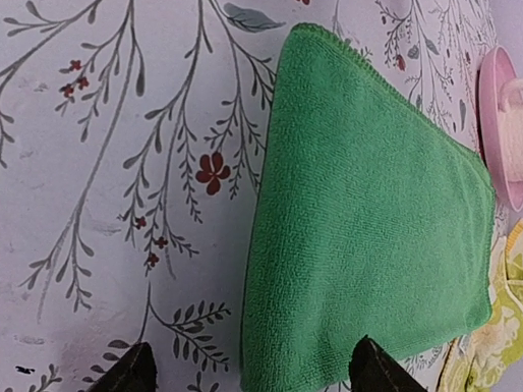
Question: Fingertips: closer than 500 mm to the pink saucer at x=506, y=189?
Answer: yes

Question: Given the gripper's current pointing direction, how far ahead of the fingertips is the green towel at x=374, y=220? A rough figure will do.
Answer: approximately 0.07 m

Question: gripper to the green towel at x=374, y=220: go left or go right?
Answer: right

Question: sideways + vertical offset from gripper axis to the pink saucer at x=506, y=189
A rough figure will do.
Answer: 0.26 m to the right and 0.04 m down

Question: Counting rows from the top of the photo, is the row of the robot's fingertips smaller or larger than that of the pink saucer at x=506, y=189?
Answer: larger

